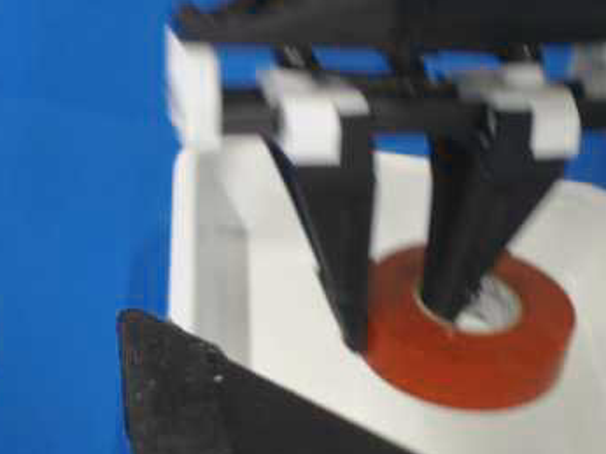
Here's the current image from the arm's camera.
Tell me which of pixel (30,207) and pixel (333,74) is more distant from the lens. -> pixel (30,207)
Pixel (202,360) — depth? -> Roughly 0.096 m from the viewpoint.
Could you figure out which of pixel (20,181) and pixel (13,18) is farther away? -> My answer is pixel (13,18).
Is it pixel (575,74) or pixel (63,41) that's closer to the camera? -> Pixel (575,74).
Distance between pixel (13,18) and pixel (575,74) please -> Just about 0.355 m.
